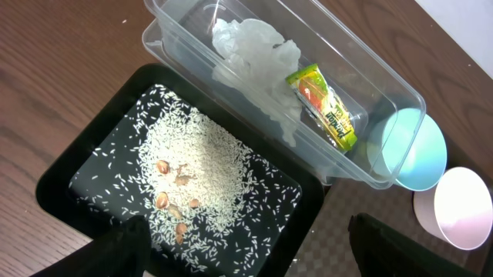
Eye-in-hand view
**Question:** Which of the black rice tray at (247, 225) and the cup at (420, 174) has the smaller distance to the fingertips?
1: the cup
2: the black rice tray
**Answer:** 2: the black rice tray

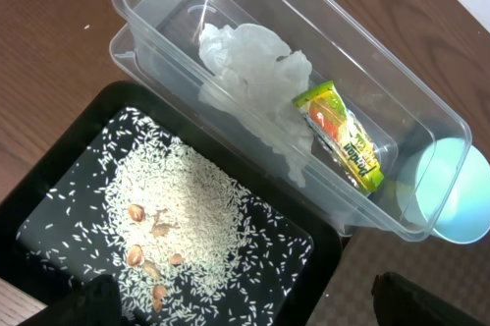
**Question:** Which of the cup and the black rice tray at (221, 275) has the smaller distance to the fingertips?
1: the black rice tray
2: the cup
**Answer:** 1: the black rice tray

